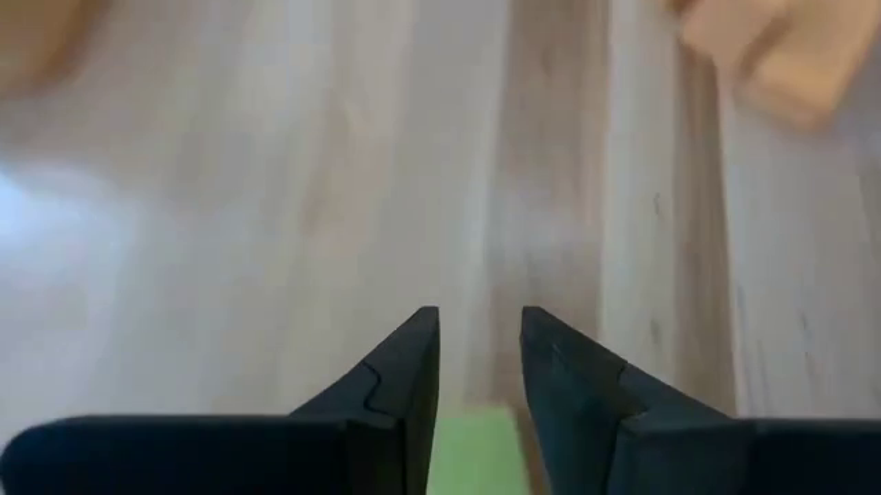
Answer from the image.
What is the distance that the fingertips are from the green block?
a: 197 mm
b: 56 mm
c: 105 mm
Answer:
b
